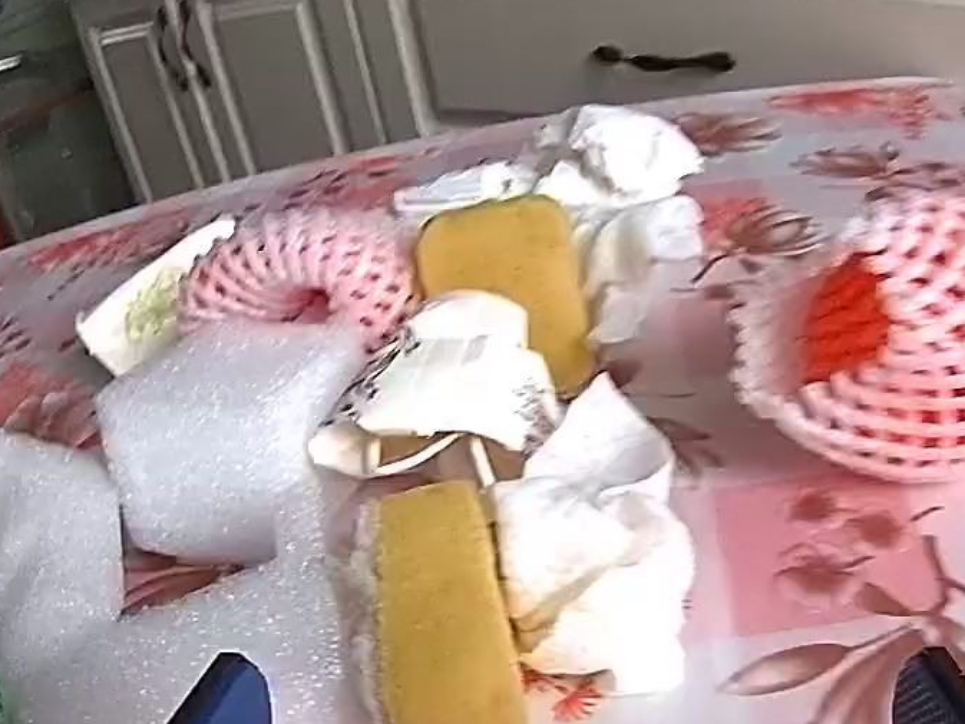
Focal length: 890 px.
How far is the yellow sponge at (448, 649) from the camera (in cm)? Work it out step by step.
Actual size ~ 2.7 cm
Edges: (378, 664), (513, 637)
Apparent size = sqrt((513 - 378)**2 + (664 - 637)**2) = 138 px
Distance = focal length * actual size / apparent size = 890 * 2.7 / 138 = 17.4 cm
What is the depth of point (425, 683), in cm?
16.1
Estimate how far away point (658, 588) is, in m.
0.201
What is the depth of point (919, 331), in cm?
20.3
